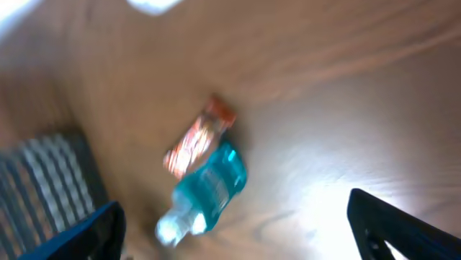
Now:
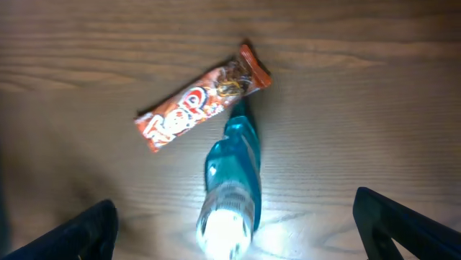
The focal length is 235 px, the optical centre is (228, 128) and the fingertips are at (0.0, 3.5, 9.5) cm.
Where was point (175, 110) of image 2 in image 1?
[181, 149]
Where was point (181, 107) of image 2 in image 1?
[184, 146]
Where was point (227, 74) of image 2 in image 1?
[205, 120]
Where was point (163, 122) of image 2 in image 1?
[176, 158]
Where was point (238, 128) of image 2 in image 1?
[210, 160]
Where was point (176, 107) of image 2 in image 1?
[181, 147]
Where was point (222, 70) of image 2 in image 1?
[202, 117]
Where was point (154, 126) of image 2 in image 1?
[172, 161]
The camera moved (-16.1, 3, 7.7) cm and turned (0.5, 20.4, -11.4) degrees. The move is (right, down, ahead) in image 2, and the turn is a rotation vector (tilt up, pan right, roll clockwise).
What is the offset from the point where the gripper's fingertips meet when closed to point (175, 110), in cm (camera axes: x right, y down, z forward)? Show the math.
Match in image 1: (181, 149)
Lens distortion: small
Without the rotation = (181, 149) rotated by (-0.5, -20.4, 11.4) degrees = (79, 134)
Shift in x = 79 - 175 = -96 px
Pixels from centre = 79 - 228 = -149 px
Depth = (focal length × move right - pixels from centre × move ahead) / shift = (235 × (-16.1) - (-149) × 7.7) / (-96) = (-3783.5 - (-1147.3)) / (-96) = -2636.2 / (-96) = 27.5 cm
Right of the camera = (x - centre x) × depth / focal length = (175 - 228) × 27.5 / 235 = -6.2 cm
Down from the camera = (y - centre y) × depth / focal length = (110 - 128) × 27.5 / 235 = -2.1 cm
From the fingertips = (right, down, depth) - fingertips = (-6.2, -2.1, 27.5) - (0.0, 3.5, 9.5) = (-6.2, -5.6, 18.0) cm
Between the fingers? no
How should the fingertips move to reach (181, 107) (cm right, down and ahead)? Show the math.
Match in image 1: (184, 146)
Lens distortion: small
Without the rotation = (184, 146) rotated by (-0.5, -20.4, 11.4) degrees = (84, 131)
Shift in x = 84 - 181 = -97 px
Pixels from centre = 84 - 228 = -144 px
Depth = (focal length × move right - pixels from centre × move ahead) / shift = (235 × (-16.1) - (-144) × 7.7) / (-97) = (-3783.5 - (-1108.8)) / (-97) = -2674.7 / (-97) = 27.6 cm
Right of the camera = (x - centre x) × depth / focal length = (181 - 228) × 27.6 / 235 = -5.5 cm
Down from the camera = (y - centre y) × depth / focal length = (107 - 128) × 27.6 / 235 = -2.5 cm
From the fingertips = (right, down, depth) - fingertips = (-5.5, -2.5, 27.6) - (0.0, 3.5, 9.5) = (-5.5, -6.0, 18.1) cm
Between the fingers? no
